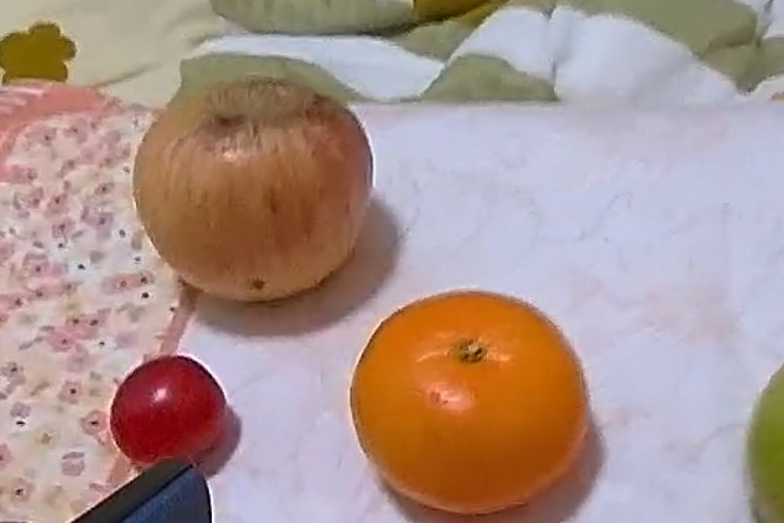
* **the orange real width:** 0.056 meters.
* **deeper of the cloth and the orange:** The cloth.
